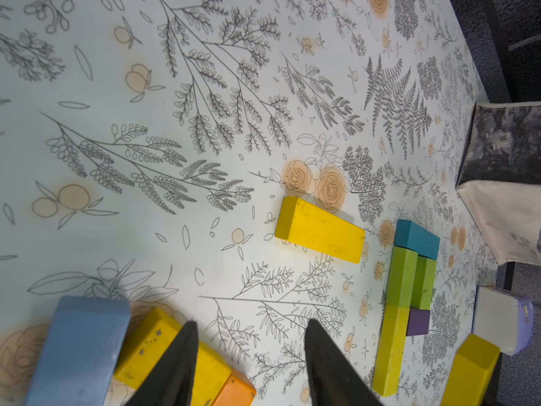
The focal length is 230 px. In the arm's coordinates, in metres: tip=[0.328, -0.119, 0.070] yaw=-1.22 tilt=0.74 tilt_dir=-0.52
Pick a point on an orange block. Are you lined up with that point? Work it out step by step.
Orange block: at (235, 391)
Going straight down, the gripper lands at: (199, 289)
Error right in the image: about 0.017 m
Error up in the image: about -0.058 m
Image right, in the arm's axes = (cos(yaw), sin(yaw)) = (cos(-1.22), sin(-1.22)) = (0.344, -0.939)
Image up, in the arm's axes = (-sin(yaw), cos(yaw)) = (0.939, 0.344)
Move = error right * image right + error up * image up = 0.017 * (0.344, -0.939) + (-0.058) * (0.939, 0.344) = (-0.049, -0.036) m
New position = tip + move = (0.328, -0.119) + (-0.049, -0.036) = (0.279, -0.155) m
Distance to move = sqrt((-0.049)^2 + (-0.036)^2) = 0.061 m
Lined up (within 0.02 m)? 0.061 >= 0.02, so no
